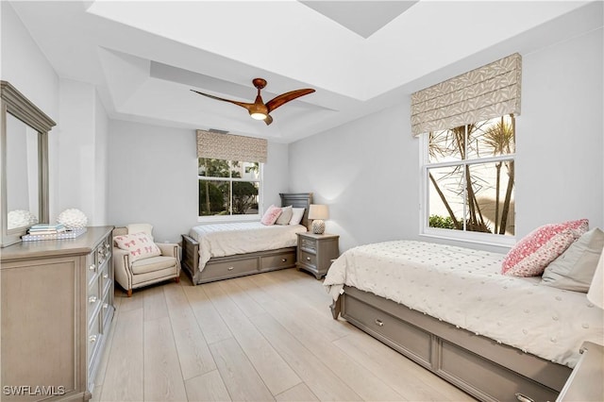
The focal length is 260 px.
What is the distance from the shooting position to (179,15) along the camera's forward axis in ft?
6.84

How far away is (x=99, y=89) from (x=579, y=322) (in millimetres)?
4440

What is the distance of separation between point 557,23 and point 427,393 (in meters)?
2.78

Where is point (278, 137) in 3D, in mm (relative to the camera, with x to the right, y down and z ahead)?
(-469, -1293, 5273)

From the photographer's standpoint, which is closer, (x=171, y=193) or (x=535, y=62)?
(x=535, y=62)

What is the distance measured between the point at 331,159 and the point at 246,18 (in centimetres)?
264

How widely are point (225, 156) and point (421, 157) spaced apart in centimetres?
344

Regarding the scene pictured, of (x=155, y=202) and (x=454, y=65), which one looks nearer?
(x=454, y=65)

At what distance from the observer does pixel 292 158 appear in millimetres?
5734

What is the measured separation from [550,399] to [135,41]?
359 cm

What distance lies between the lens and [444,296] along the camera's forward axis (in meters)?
1.78

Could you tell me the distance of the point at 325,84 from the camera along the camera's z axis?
301 cm

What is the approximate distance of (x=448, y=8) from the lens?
2.30 m

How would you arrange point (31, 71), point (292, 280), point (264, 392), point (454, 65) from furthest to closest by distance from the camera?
1. point (292, 280)
2. point (454, 65)
3. point (31, 71)
4. point (264, 392)

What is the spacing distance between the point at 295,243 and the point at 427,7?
12.0 ft

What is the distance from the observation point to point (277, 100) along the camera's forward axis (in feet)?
9.43

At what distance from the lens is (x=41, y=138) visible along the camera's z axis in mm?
2225

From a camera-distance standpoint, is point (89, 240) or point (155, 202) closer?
point (89, 240)

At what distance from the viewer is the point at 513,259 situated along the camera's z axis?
1730 millimetres

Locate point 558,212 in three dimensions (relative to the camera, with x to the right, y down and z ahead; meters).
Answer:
(2.11, 0.10, 2.14)

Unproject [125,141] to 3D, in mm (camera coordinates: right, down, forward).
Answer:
(-2869, -972, 4211)

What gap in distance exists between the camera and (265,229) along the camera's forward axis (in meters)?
4.37

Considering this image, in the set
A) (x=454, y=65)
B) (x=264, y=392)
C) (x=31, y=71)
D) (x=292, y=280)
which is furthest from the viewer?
(x=292, y=280)
